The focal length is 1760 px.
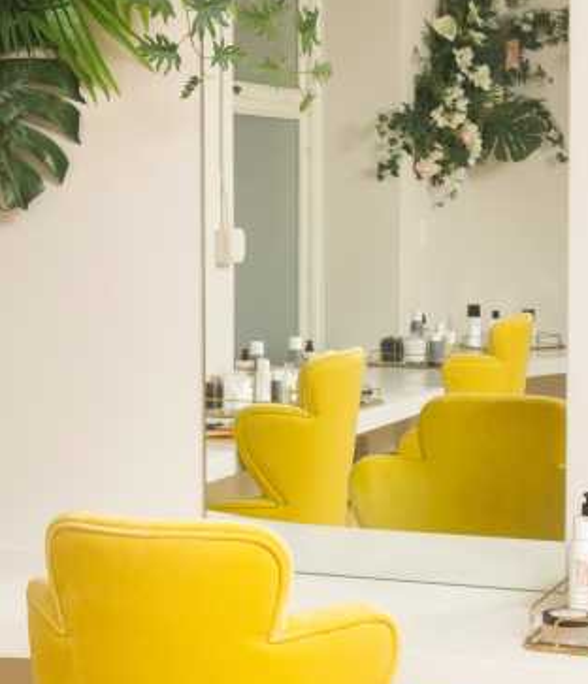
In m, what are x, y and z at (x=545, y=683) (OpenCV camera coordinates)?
(0.35, 0.47, 2.47)

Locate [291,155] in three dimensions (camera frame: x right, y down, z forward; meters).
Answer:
(0.00, -0.33, 3.09)

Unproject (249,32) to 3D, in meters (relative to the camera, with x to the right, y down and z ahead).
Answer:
(-0.08, -0.54, 3.08)

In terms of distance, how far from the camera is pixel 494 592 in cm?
294

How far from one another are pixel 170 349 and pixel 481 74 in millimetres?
757

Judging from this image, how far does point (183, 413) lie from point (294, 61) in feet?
2.19

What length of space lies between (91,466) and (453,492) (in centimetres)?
71

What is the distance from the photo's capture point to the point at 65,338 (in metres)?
3.28

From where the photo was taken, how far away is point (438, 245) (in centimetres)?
295

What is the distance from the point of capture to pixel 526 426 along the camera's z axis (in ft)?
9.63

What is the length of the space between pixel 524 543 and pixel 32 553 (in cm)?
95

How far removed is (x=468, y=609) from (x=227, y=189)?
858 millimetres

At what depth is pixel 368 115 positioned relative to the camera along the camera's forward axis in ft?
9.91

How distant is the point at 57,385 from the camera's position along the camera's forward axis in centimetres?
330

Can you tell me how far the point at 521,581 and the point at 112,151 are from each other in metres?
1.06

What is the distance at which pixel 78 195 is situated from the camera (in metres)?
3.24

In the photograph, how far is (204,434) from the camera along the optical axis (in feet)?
10.4

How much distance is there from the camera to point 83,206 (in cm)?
323
